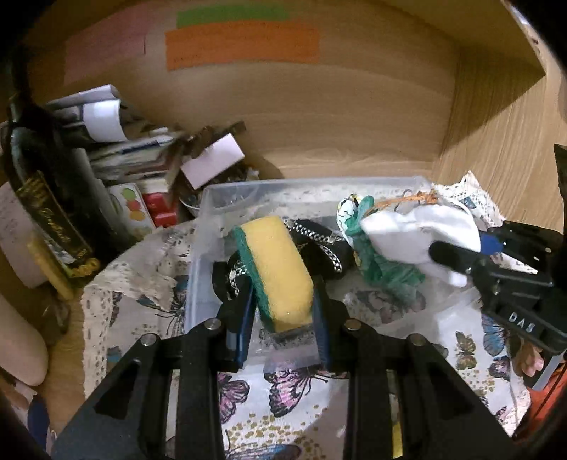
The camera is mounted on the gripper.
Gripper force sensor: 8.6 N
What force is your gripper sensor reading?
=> 8.6 N
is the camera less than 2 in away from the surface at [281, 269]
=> no
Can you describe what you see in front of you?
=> A clear plastic bin holding a sponge, cloths and a black item sits on a butterfly-patterned tablecloth, with a dark bottle and a pile of papers to the left and a black robot gripper on the right.
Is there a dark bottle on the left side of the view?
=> Yes, a dark bottle is on the left.
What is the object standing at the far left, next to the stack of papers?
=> A dark glass bottle
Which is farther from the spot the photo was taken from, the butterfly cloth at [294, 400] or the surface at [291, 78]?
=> the surface at [291, 78]
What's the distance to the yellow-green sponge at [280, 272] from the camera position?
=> 4.4 in
